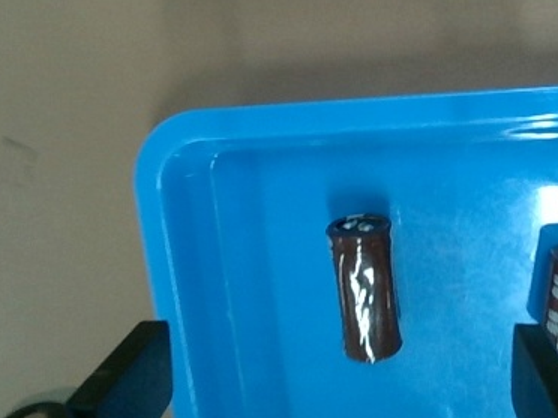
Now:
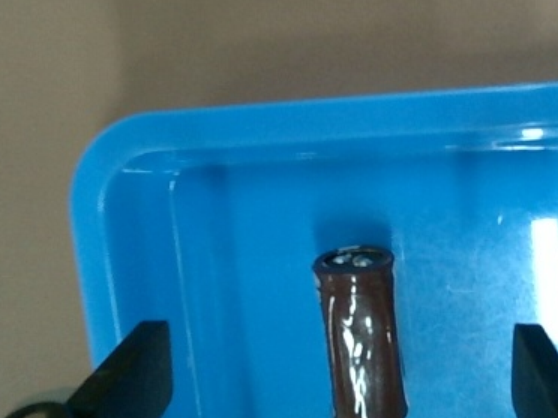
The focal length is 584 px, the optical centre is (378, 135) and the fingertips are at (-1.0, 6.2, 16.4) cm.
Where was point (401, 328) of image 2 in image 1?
[397, 279]
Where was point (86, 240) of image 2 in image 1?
[147, 211]
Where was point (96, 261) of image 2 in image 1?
[156, 227]
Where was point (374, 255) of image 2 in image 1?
[375, 222]
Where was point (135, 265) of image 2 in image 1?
[185, 230]
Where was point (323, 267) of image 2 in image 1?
[334, 231]
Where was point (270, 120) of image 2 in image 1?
[293, 117]
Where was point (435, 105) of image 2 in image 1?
[426, 105]
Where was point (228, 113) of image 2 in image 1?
[259, 111]
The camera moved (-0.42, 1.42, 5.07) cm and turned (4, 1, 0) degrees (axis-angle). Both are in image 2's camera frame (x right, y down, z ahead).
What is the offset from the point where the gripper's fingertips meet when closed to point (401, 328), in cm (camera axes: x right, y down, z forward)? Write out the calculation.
Same point in image 1: (397, 279)
Lens distortion: small, but the shift is too small to rely on once the turn is undone
Estimated depth: about 22.7 cm
Right of the camera = (x - centre x) * depth / focal length = (401 - 378) * 22.7 / 584 = 0.9 cm
Down from the camera = (y - centre y) * depth / focal length = (328 - 135) * 22.7 / 584 = 7.5 cm
From the fingertips = (right, down, depth) - fingertips = (0.9, 7.5, 22.7) - (-1.0, 6.2, 16.4) = (1.9, 1.3, 6.3) cm
Between the fingers? no
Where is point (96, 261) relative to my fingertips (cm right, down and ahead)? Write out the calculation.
Same point in image 1: (156, 227)
Lens distortion: small
With the camera's turn undone = (156, 227) rotated by (-4, -1, 0) degrees = (141, 270)
Shift in x = 141 - 96 = 45 px
Pixels from centre = 141 - 378 = -237 px
Depth = (focal length * move right - pixels from centre * move ahead) / shift = (584 * (-0.42) - (-237) * 5.07) / 45 = (-245.28 - (-1201.59)) / 45 = 956.31 / 45 = 21.3 cm
Right of the camera = (x - centre x) * depth / focal length = (96 - 378) * 21.3 / 584 = -10.3 cm
Down from the camera = (y - centre y) * depth / focal length = (261 - 135) * 21.3 / 584 = 4.6 cm
From the fingertips = (right, down, depth) - fingertips = (-10.3, 4.6, 21.3) - (-1.0, 6.2, 16.4) = (-9.3, -1.6, 4.9) cm
Between the fingers? no
